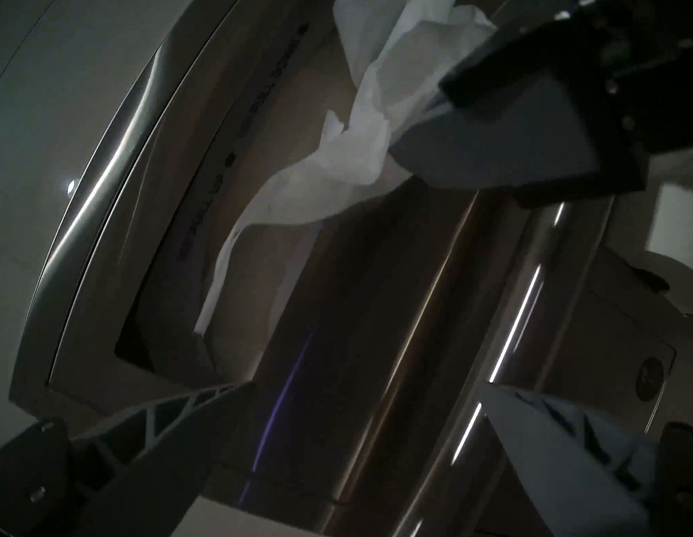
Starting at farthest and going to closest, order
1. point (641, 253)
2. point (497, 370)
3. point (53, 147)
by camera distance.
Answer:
point (641, 253) → point (53, 147) → point (497, 370)

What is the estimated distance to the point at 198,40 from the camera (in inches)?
7.26

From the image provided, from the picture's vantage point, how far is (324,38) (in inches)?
9.40

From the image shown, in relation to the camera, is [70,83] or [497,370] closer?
[497,370]

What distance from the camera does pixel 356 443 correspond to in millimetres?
190

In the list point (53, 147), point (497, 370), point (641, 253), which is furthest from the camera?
point (641, 253)

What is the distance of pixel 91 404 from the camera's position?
0.168 m

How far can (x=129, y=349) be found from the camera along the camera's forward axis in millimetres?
181

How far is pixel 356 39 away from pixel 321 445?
0.248 meters

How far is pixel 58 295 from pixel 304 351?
14.4 cm

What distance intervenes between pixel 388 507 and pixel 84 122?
0.304 m

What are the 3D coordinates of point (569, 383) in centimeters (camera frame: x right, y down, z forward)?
(16.1, 8.1, 21.5)

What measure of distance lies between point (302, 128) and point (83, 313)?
180 mm

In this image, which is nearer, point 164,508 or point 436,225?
point 164,508

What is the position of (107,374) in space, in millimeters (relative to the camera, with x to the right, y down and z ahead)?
(-135, 57, 170)

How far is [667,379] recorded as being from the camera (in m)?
0.231

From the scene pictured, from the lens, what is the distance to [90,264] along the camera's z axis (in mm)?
172

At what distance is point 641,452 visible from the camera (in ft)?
0.175

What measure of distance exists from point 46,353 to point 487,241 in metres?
0.282

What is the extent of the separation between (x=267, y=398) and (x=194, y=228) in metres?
0.124

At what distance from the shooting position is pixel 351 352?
0.632 feet

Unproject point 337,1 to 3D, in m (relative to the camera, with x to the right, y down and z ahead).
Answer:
(-0.007, -0.163, 0.189)

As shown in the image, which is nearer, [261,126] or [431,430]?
[431,430]
